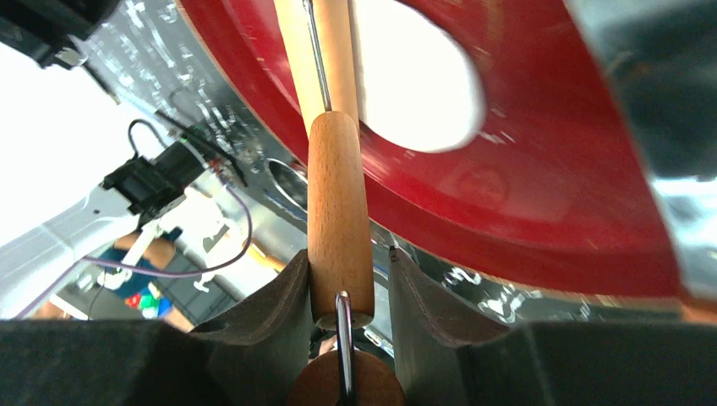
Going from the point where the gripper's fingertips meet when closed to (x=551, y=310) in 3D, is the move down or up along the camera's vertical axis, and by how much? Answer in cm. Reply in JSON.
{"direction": "down", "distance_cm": 5.6}

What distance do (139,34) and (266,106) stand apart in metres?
0.226

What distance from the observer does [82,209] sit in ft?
1.443

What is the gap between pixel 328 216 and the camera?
13.4 centimetres

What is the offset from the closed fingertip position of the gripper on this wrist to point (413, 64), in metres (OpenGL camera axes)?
(0.032, 0.081, -0.014)

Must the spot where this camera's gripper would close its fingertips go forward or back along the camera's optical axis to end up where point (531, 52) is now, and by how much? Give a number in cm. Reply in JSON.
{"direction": "back", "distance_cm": 2.2}

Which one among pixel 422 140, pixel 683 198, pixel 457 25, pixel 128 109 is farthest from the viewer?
pixel 128 109

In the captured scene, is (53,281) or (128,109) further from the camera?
(128,109)

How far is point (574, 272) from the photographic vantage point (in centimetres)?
18.3

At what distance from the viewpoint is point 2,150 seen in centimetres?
63.1

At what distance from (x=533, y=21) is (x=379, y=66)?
7.6 cm

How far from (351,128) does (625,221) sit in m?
0.125

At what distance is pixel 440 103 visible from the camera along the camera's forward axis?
17.1cm

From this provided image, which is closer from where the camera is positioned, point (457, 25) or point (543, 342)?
point (543, 342)

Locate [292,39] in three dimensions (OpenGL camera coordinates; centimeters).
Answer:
(-3.0, 7.6, -16.5)

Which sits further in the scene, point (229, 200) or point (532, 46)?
point (229, 200)

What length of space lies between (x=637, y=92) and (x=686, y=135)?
0.68 inches

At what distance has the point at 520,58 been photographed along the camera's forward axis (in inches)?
5.18

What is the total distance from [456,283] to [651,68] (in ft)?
0.841

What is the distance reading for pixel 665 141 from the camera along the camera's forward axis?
0.103 meters

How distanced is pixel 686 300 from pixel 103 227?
21.04 inches

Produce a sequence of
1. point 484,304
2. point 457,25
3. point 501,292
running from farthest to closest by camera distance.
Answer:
point 484,304, point 501,292, point 457,25

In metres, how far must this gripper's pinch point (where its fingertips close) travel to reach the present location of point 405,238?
0.112

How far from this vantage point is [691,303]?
12.0 centimetres

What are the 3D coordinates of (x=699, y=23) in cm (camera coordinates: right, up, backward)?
(8.2, 4.4, -8.7)

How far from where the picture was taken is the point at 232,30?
0.235 metres

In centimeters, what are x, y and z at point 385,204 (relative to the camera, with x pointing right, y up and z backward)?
(1.9, 0.2, -26.5)
